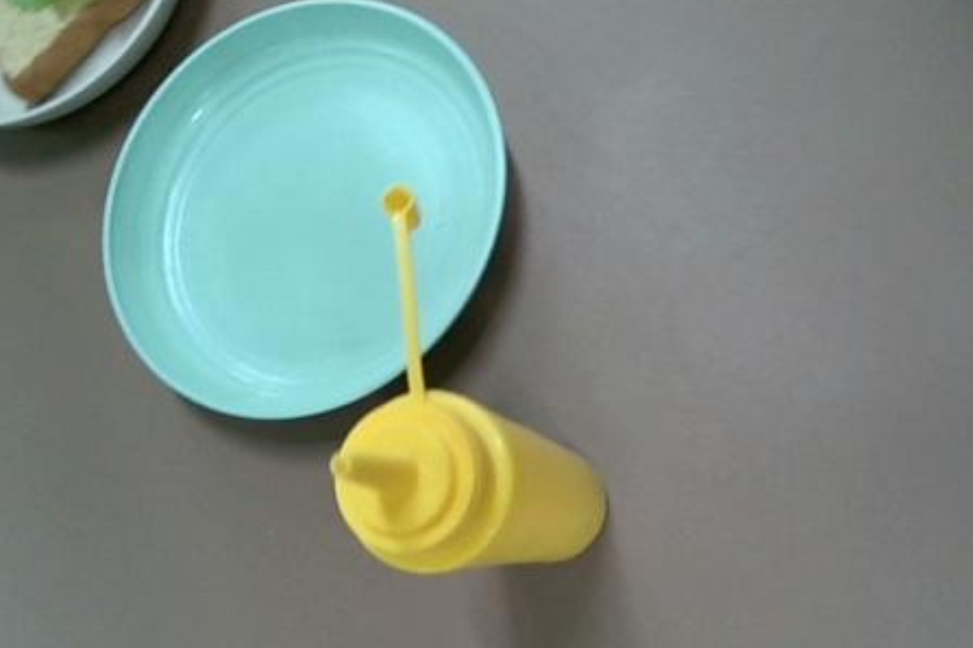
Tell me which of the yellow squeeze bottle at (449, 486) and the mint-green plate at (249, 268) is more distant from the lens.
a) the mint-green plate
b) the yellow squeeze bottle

a

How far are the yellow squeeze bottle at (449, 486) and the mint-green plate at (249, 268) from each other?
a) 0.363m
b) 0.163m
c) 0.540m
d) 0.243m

d

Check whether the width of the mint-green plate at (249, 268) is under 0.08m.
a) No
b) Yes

a

